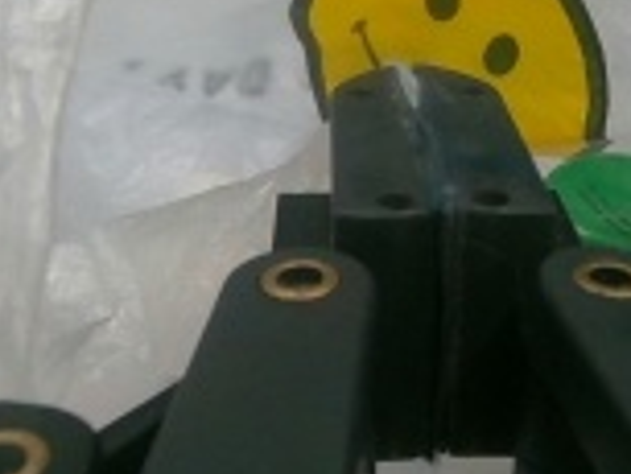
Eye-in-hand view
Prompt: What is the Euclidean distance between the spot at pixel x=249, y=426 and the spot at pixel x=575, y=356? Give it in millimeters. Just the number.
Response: 27

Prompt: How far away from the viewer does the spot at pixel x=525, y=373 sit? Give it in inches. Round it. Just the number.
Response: 3

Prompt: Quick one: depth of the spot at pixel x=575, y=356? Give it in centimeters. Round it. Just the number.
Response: 7

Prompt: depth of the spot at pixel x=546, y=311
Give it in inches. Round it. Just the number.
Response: 3

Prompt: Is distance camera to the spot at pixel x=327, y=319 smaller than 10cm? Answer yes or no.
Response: yes

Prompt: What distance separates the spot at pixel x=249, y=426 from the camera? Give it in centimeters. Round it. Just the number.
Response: 6

